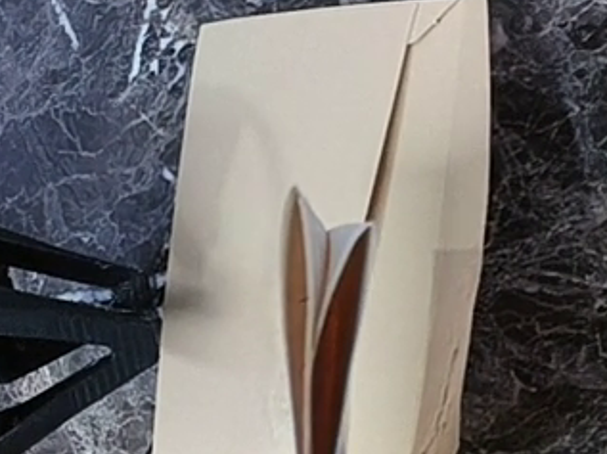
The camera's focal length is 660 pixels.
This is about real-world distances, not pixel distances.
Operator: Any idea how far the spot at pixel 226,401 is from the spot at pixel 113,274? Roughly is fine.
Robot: 63 millimetres
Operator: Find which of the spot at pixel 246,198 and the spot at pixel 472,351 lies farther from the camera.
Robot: the spot at pixel 246,198
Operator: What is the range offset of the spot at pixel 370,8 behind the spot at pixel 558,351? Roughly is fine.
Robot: 39 millimetres
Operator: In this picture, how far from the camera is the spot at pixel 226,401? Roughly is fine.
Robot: 225 millimetres
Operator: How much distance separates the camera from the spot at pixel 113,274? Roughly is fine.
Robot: 237 millimetres
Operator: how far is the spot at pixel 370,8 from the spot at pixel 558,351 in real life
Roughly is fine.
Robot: 117 millimetres
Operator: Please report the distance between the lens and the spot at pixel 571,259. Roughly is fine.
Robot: 159 millimetres
